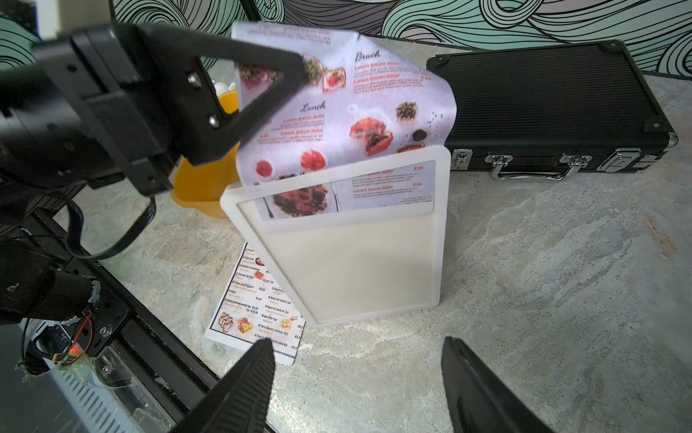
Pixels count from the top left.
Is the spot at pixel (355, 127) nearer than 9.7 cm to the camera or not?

no

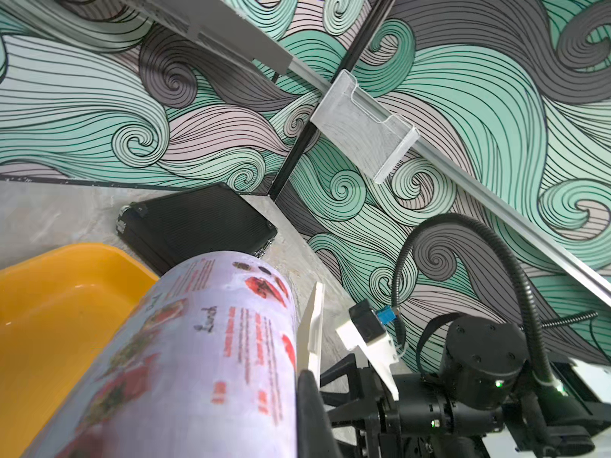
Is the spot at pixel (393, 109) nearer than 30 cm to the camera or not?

no

